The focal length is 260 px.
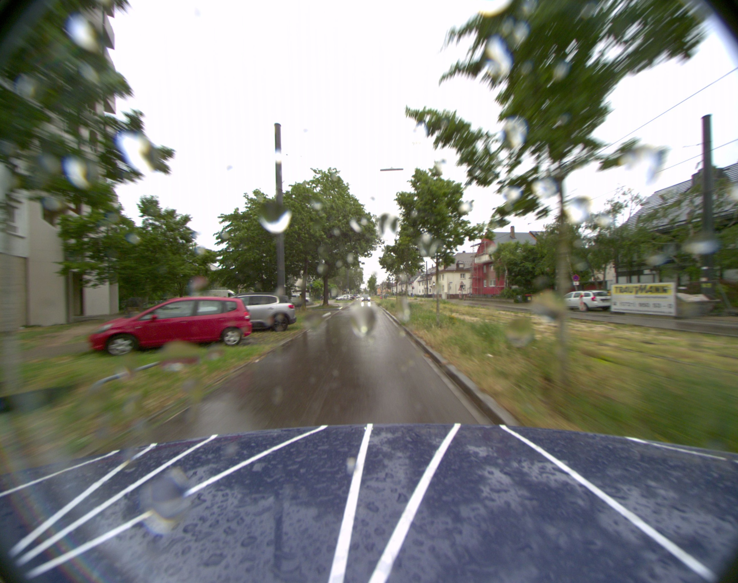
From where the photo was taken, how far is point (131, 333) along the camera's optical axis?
21.6 feet

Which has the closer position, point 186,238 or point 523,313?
point 186,238

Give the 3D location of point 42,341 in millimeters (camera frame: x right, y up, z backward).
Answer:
(-11010, -1564, -8696)

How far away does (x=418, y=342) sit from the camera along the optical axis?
318 inches

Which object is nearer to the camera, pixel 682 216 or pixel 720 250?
pixel 720 250

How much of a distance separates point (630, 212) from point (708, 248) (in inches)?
375

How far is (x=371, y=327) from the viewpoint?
12.6 meters

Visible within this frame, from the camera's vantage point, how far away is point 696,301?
13395 millimetres

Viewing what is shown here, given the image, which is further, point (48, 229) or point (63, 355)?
point (48, 229)

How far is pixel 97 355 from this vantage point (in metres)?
6.23

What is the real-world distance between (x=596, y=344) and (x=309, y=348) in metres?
8.87

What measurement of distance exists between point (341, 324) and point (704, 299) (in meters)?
20.0

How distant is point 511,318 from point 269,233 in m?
16.4

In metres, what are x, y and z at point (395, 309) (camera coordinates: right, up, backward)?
(2.01, -1.20, -20.67)

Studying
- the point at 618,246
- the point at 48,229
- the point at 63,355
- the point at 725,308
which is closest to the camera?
the point at 63,355

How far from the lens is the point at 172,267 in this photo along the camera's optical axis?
13.6 m

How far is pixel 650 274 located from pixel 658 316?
11153mm

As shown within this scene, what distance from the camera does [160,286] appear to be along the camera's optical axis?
1367 centimetres

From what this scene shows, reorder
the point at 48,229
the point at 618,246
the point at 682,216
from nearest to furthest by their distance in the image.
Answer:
1. the point at 48,229
2. the point at 682,216
3. the point at 618,246

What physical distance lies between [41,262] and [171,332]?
10.6 metres

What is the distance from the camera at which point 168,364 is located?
5.56 metres

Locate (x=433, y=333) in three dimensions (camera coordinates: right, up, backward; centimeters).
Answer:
(215, -134, -880)

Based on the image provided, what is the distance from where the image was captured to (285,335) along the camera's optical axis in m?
10.9
